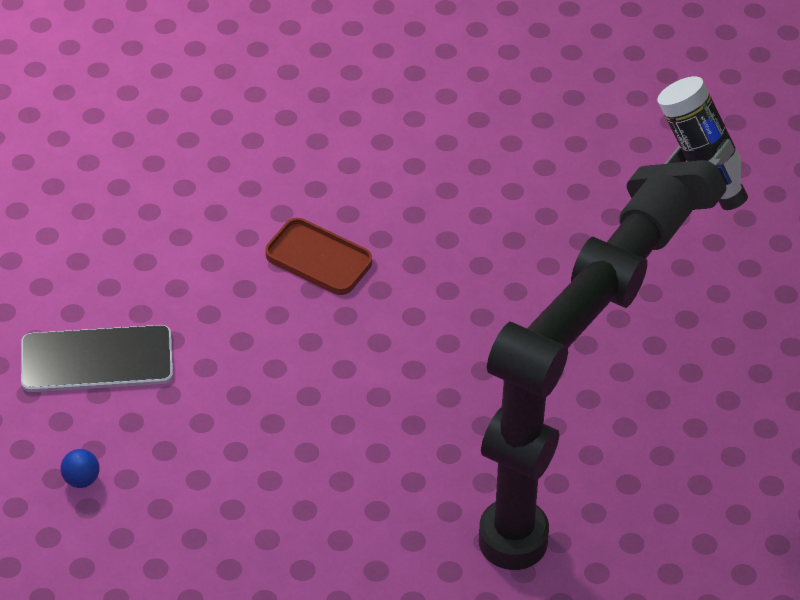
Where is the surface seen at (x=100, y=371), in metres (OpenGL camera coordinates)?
(-0.316, -0.076, -2.907)

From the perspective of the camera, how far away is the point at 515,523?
106.99 inches

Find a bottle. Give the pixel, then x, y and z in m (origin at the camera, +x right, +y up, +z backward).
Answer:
[701, 131], at (0.307, 0.172, -2.806)

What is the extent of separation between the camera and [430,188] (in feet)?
10.140

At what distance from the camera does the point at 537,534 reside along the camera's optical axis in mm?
2745

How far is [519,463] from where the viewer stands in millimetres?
2628

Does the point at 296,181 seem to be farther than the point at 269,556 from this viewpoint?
Yes

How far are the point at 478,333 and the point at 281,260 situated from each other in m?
0.233

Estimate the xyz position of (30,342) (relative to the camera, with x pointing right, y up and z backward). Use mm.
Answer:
(-394, -45, -2932)

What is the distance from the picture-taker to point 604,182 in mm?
3099

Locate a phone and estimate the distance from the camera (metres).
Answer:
(96,358), 2.918 metres

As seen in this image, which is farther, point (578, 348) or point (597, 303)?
point (578, 348)

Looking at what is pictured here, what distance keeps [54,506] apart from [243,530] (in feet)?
0.642

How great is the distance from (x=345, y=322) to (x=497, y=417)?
371mm

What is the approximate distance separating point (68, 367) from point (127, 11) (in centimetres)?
54.9

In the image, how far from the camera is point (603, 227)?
3055mm

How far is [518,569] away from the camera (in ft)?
9.035

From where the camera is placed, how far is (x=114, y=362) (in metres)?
2.915

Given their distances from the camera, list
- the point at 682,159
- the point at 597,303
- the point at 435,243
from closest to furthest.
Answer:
the point at 597,303
the point at 682,159
the point at 435,243
